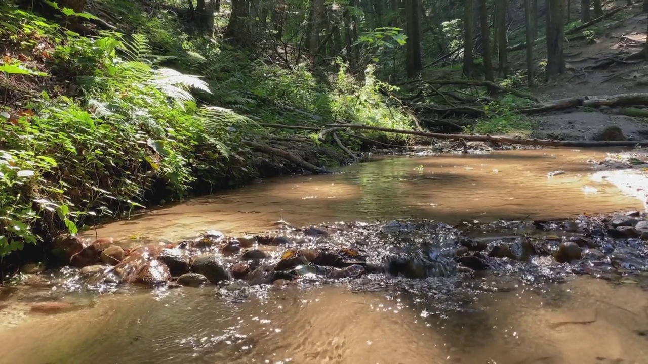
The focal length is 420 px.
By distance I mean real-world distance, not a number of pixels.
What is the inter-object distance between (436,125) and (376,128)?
5.02m

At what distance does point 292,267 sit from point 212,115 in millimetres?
4211

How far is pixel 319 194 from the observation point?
527 cm

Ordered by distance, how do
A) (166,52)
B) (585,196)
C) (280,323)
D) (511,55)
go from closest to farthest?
(280,323) < (585,196) < (166,52) < (511,55)

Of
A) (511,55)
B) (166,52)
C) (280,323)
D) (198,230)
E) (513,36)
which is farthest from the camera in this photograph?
(513,36)

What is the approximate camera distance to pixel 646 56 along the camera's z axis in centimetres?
1761

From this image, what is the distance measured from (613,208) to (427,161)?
16.1ft

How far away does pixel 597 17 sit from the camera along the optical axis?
80.5 feet

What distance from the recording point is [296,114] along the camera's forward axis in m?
10.5

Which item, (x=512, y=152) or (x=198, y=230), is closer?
(x=198, y=230)

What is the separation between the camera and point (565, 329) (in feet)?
6.36

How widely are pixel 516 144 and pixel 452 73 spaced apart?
39.3 ft

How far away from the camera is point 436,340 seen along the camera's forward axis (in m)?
1.89

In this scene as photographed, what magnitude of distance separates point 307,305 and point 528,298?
1220 millimetres

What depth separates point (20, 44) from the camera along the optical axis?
505cm

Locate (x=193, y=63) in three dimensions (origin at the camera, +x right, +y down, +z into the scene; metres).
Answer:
(-2.87, -2.61, 9.16)

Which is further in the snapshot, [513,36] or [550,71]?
[513,36]

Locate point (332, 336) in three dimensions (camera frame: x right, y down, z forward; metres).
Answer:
(0.04, 0.73, 1.97)

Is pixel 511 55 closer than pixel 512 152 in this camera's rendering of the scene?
No

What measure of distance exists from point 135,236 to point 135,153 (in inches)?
46.1

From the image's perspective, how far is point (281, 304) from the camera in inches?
91.8

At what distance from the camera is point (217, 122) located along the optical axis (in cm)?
609

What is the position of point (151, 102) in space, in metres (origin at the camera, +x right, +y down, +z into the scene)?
(-2.08, -0.96, 5.02)
